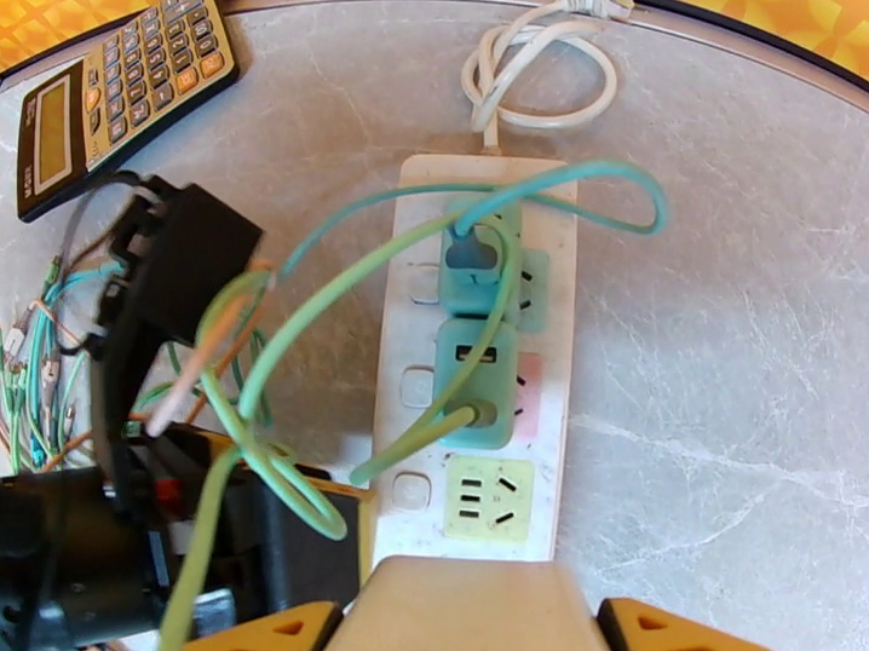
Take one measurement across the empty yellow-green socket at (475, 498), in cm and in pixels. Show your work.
Physical size ≈ 3.4 cm
Endpoints: (446, 496), (531, 503)
Size in pixels = √((531 − 446)² + (503 − 496)²) = 85 px
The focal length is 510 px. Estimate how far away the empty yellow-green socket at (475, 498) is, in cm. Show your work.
Distance = focal length × physical size / size in pixels = 510 × 3.4 / 85 = 20.4 cm
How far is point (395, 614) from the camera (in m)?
0.080
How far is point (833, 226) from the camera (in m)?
0.225
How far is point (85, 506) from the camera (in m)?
0.107
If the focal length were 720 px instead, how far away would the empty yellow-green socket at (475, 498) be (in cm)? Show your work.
Distance = focal length × physical size / size in pixels = 720 × 3.4 / 85 = 28.8 cm
